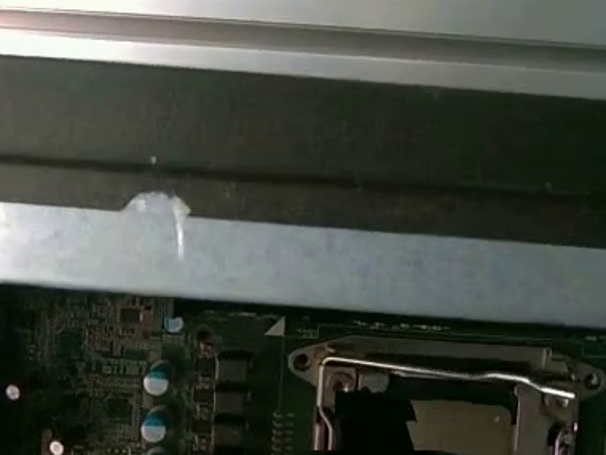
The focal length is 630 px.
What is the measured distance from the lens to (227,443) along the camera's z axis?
8.21 inches

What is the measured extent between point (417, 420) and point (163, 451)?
83mm

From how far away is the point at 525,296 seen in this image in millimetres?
53

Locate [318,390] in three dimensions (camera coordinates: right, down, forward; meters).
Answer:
(0.005, 0.052, 0.208)

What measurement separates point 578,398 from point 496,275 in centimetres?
17.5

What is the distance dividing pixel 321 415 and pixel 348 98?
0.567ft

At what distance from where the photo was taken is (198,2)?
0.735 feet

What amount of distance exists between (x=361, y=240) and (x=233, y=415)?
170 mm

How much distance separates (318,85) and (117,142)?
0.056ft

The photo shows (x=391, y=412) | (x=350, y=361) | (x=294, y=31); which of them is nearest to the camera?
(x=391, y=412)

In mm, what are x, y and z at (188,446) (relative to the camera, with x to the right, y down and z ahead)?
(-37, 72, 215)

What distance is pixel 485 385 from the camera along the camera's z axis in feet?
0.67

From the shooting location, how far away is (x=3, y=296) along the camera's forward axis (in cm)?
21.2

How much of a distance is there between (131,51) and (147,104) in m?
0.20

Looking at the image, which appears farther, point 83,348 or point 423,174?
point 83,348

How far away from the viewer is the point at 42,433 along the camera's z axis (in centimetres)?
21.7

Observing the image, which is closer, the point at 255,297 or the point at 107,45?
the point at 255,297

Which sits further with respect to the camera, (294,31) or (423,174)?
(294,31)

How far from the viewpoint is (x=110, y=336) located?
0.21 m

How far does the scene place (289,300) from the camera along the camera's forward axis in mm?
54

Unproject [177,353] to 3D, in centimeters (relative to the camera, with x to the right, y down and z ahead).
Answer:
(-4.1, 4.1, 21.2)

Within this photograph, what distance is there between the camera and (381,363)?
0.677 ft

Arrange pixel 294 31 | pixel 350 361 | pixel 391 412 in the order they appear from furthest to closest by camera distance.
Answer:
pixel 294 31
pixel 350 361
pixel 391 412
